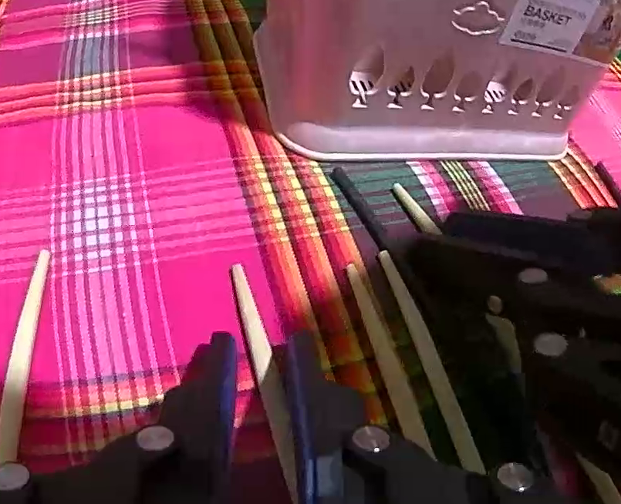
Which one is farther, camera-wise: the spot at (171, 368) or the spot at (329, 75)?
The spot at (329, 75).
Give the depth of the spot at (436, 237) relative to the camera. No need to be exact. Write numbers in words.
Fourteen centimetres.
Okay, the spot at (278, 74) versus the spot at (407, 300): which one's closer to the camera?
The spot at (407, 300).
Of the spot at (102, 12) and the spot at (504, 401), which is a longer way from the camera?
The spot at (102, 12).
